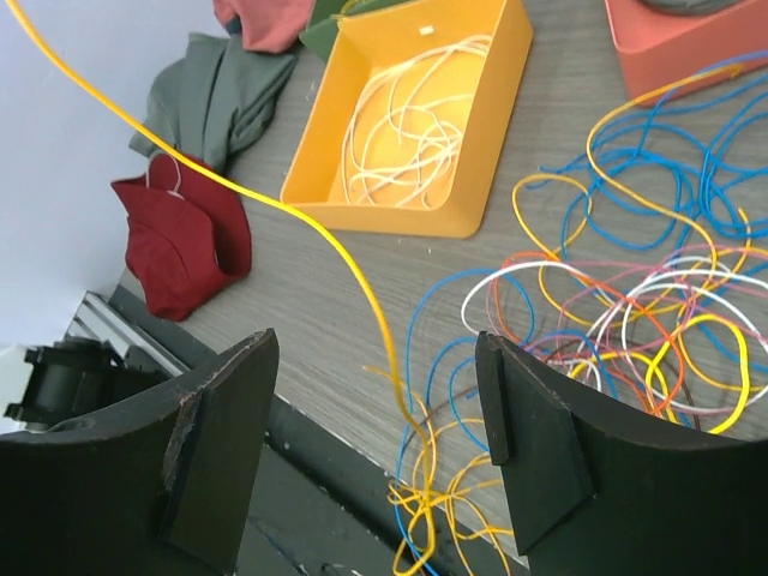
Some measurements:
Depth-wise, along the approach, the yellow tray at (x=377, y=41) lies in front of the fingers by 15.8 inches.
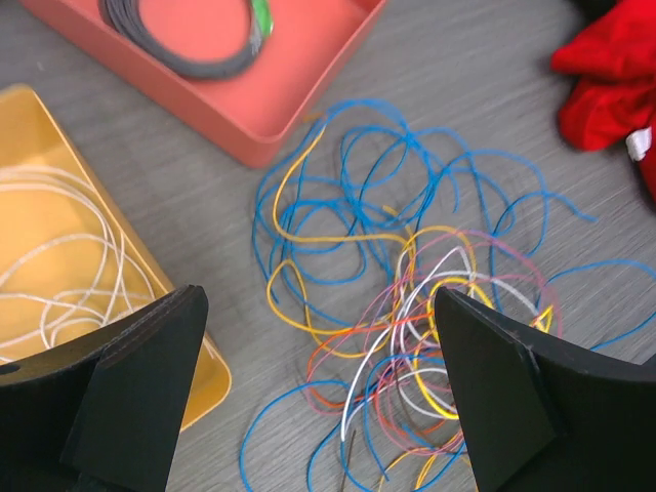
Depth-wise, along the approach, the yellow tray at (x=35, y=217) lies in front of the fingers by 3.8 inches.
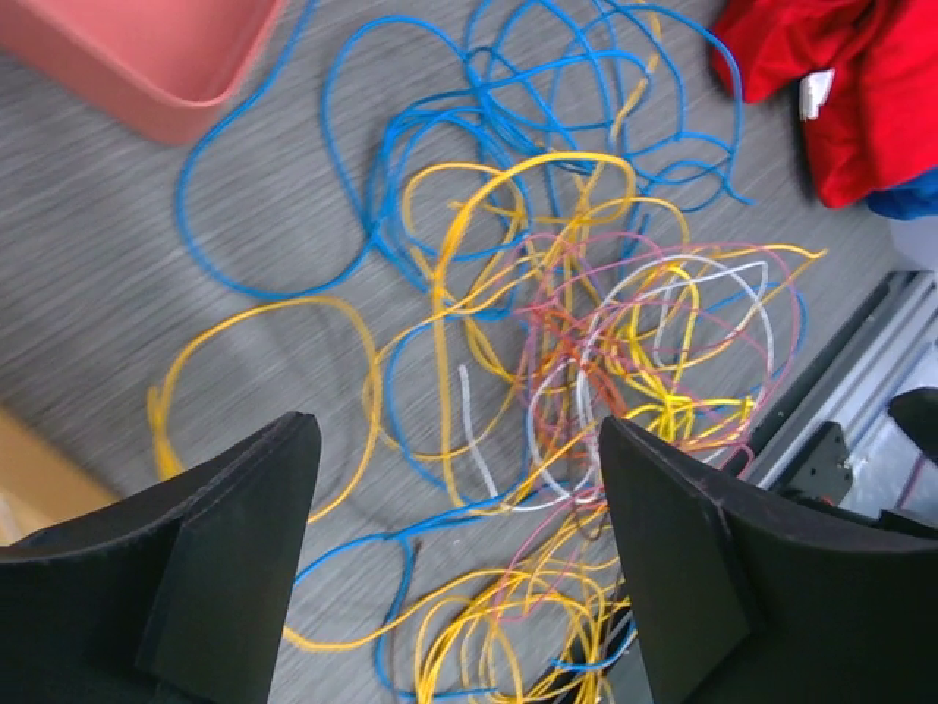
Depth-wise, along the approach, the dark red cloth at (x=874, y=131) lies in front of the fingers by 10.1 inches.
